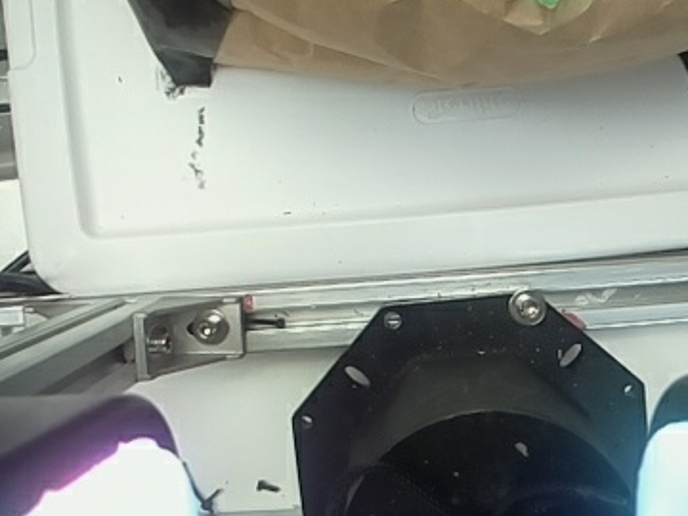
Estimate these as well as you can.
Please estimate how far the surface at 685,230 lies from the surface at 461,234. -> 9.8 cm.
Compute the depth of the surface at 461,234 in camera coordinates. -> 27.6 cm.
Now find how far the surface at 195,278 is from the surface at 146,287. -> 2.4 cm.
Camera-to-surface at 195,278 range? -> 28.8 cm.
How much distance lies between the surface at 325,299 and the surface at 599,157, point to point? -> 13.6 cm.
